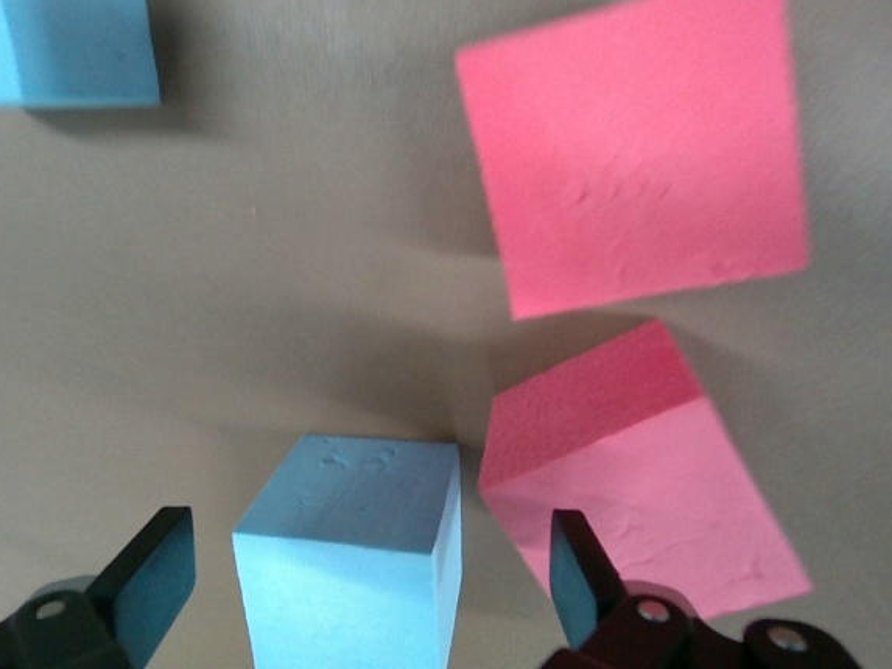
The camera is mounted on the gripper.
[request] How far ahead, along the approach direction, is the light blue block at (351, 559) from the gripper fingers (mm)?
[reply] It's 8 mm.
